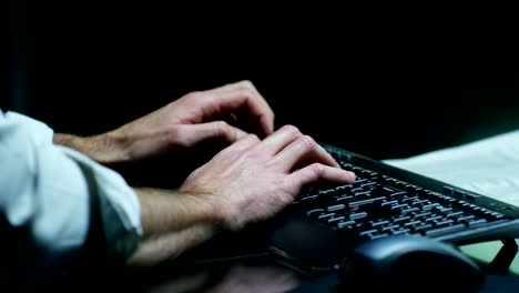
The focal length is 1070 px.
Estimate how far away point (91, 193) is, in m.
1.031
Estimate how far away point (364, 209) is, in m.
1.191
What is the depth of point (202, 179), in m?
1.247
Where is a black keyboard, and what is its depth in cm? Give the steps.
Location: (392, 208)
Opposite edges: (298, 199), (505, 219)
Apparent size = sqrt((505 - 298)^2 + (219 - 199)^2) = 208 px
Physical size ≈ 23.0 cm
Distance from the camera = focal length * physical size / apparent size = 1070 * 23.0 / 208 = 118.3 cm
